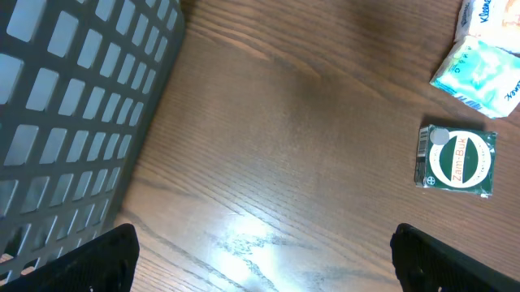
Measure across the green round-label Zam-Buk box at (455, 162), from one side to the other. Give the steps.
True size ~ 6.1 cm
Edges: (452, 190), (459, 129)
Apparent size = sqrt((459 - 452)**2 + (190 - 129)**2) = 61 px
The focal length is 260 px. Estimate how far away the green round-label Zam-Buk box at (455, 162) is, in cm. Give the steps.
Distance from the camera = focal length * true size / apparent size = 260 * 6.1 / 61 = 26.0 cm
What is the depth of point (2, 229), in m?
0.16
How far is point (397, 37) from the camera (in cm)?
29.3
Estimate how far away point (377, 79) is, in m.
0.29
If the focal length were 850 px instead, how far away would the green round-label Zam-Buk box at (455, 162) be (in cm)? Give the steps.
Distance from the camera = focal length * true size / apparent size = 850 * 6.1 / 61 = 85.0 cm
